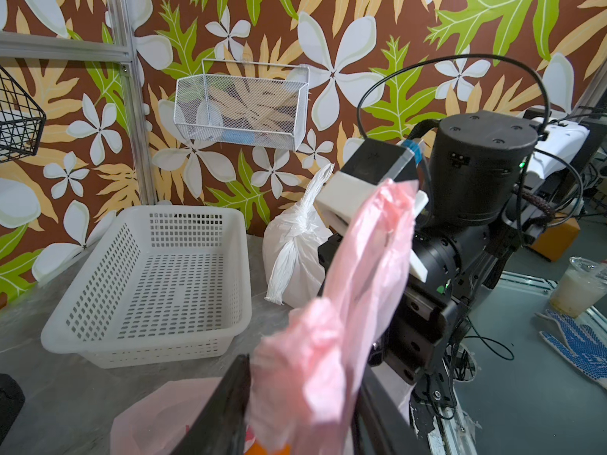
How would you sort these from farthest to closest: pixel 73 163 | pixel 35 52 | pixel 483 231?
pixel 73 163, pixel 35 52, pixel 483 231

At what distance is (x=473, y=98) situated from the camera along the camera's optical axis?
0.55 metres

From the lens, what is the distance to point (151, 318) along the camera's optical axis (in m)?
0.47

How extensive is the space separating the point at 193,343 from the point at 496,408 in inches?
20.23

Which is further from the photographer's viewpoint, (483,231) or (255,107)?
(255,107)

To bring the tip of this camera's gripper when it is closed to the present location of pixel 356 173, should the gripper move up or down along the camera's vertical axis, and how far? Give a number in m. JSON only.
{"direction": "up", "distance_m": 0.075}

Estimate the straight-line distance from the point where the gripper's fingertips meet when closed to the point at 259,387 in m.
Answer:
0.02

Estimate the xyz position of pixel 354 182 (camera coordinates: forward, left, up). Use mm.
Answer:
(129, -25, 21)

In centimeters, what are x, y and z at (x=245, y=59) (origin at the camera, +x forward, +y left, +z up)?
(58.4, 13.6, 36.5)

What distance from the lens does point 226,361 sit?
1.415 feet

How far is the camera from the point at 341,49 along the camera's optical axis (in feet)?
1.78

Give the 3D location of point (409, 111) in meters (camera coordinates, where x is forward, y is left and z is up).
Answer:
(0.580, -0.237, 0.245)

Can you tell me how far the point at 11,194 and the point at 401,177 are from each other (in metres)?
0.65

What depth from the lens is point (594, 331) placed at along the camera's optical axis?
63.7cm

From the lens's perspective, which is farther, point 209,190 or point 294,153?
point 209,190

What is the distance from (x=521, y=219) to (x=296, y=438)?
9.64 inches

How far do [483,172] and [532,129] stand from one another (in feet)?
0.15

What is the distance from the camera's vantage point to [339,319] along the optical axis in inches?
3.21

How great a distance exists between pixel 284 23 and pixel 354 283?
62.2 centimetres

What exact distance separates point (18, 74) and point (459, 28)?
79.8cm

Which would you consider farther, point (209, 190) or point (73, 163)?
point (209, 190)

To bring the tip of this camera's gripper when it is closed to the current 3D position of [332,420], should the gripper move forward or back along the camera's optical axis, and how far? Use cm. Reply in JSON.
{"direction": "back", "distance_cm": 2.4}

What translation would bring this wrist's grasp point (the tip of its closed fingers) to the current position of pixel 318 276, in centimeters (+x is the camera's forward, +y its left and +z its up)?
(39.8, -3.0, -3.9)

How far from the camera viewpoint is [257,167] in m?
0.71

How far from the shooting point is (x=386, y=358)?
191mm

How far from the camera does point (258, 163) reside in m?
0.70

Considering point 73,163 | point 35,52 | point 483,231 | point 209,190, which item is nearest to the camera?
point 483,231
